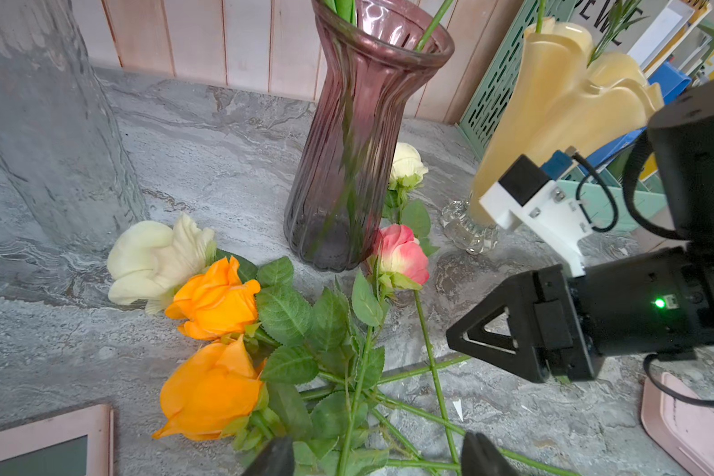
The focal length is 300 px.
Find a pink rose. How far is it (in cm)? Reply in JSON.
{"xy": [398, 252], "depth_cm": 30.7}
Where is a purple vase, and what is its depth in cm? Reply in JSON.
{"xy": [377, 70], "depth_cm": 18.6}
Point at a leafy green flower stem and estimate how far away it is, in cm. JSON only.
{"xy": [443, 408], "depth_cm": 29.0}
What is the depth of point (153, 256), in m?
0.235
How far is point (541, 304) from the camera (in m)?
0.184
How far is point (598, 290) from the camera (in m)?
0.180
